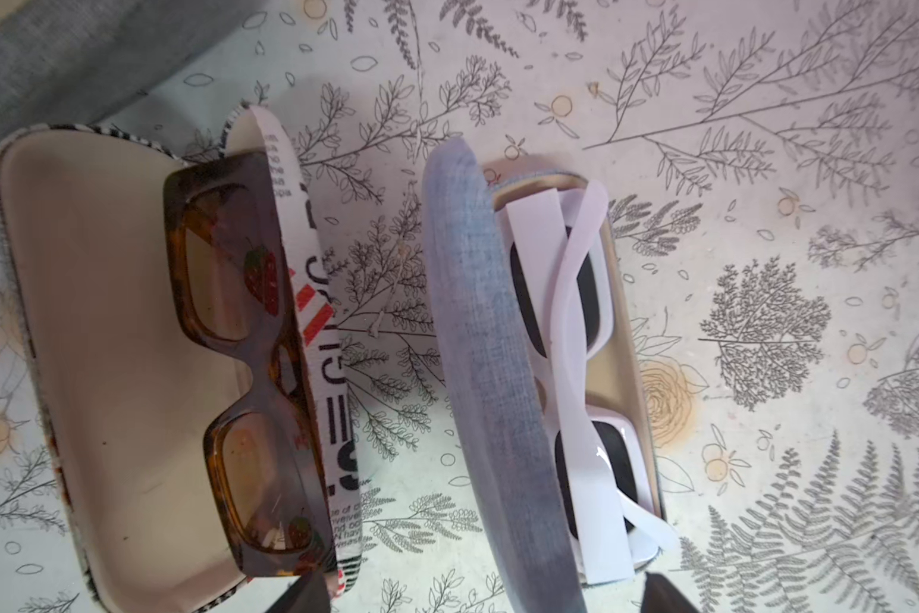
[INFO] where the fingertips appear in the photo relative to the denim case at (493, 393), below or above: below
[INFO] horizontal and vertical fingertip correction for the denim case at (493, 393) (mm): left by 0, up by 38
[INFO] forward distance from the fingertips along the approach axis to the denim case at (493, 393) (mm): 19
